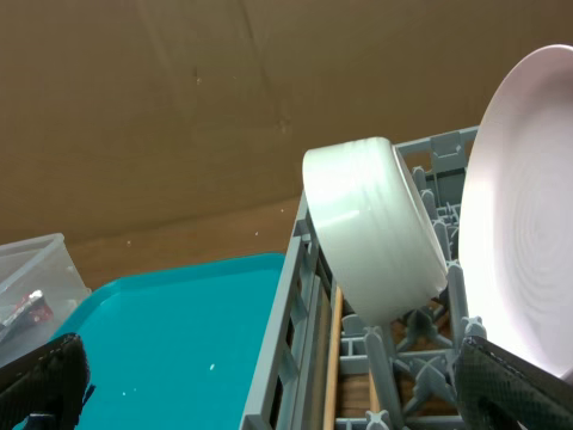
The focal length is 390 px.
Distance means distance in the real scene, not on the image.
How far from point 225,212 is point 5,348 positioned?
36.8 cm

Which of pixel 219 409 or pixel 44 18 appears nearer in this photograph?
pixel 219 409

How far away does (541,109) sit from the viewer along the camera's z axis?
23.5 cm

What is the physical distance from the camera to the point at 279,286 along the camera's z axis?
0.27 meters

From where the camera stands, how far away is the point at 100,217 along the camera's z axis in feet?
2.42

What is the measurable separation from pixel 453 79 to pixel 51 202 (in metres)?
0.74

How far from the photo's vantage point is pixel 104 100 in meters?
0.62

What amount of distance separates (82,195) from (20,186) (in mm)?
141

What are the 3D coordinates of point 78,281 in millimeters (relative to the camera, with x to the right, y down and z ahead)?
(-283, 90, 513)

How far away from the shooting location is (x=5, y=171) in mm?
729

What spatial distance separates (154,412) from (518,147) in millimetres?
348

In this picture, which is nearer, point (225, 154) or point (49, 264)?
point (49, 264)

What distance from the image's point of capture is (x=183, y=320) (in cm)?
42.9

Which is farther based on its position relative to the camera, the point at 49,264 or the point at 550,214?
the point at 49,264

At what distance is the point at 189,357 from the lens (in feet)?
1.22

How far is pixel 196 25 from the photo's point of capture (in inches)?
21.26

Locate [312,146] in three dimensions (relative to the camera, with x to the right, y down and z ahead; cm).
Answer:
(3.8, -10.5, 59.5)
